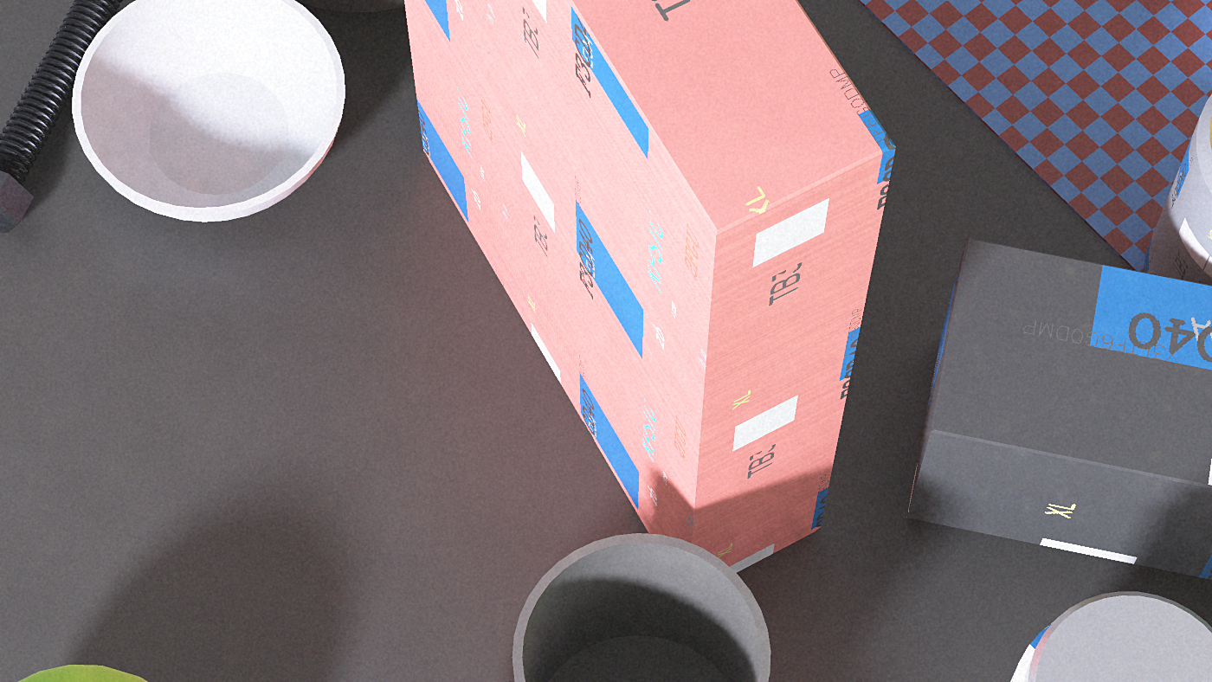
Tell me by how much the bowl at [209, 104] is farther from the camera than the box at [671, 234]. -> 283 mm
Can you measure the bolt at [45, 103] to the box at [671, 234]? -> 351 mm
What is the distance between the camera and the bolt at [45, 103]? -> 991 mm
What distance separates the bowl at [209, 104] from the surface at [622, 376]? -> 230 mm
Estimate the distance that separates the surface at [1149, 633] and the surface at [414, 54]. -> 318 mm
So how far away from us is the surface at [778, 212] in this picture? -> 690 mm
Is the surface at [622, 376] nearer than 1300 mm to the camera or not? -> yes
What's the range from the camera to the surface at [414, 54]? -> 934 mm
